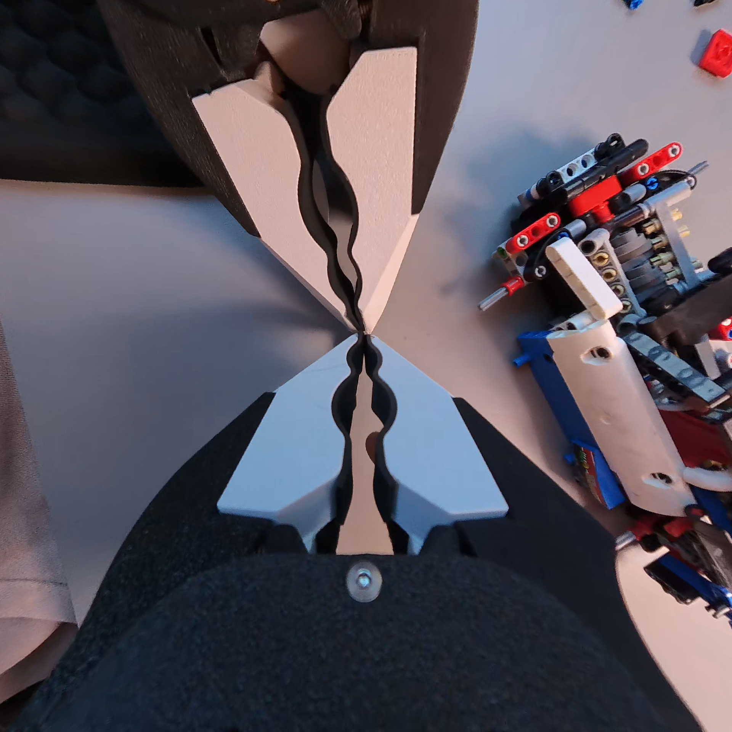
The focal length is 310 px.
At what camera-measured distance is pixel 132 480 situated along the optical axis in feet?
0.526

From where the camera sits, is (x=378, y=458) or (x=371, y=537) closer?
(x=378, y=458)

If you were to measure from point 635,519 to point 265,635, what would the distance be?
8.60 inches

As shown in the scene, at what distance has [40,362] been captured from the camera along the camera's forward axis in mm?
151

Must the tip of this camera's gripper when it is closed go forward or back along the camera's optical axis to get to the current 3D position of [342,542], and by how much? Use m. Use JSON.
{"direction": "forward", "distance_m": 0.020}

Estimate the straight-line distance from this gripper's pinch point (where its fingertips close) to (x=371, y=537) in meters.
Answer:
0.114

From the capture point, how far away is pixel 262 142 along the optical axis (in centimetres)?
9.2

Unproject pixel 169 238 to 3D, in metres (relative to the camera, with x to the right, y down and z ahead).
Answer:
(-0.097, -0.062, 0.151)

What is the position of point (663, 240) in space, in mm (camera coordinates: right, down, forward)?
(133, -56, 137)

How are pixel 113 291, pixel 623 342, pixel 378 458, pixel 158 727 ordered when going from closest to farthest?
pixel 158 727 → pixel 378 458 → pixel 623 342 → pixel 113 291

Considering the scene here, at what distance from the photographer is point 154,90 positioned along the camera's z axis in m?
0.084

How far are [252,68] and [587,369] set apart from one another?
0.536 feet

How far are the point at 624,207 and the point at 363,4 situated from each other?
137mm

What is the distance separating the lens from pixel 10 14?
12.0cm

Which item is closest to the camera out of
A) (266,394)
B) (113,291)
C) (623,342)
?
(266,394)

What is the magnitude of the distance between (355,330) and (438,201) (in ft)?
0.264

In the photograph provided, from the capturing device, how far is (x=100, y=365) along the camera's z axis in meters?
0.154

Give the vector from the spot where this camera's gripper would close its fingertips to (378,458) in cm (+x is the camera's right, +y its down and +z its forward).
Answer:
(0.3, 3.7, -7.7)

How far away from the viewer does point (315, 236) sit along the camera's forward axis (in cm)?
11.4

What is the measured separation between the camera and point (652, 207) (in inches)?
5.25

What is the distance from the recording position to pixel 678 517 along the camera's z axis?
0.456 ft

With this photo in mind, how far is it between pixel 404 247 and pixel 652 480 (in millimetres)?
153

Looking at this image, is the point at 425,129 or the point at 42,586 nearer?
the point at 425,129

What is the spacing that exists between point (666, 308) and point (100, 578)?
29.6 cm

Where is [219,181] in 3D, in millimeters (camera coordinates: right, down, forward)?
(-48, -60, 100)

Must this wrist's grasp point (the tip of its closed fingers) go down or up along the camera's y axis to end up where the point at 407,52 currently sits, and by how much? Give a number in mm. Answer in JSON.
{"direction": "up", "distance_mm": 64}

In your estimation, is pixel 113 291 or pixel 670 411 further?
pixel 113 291
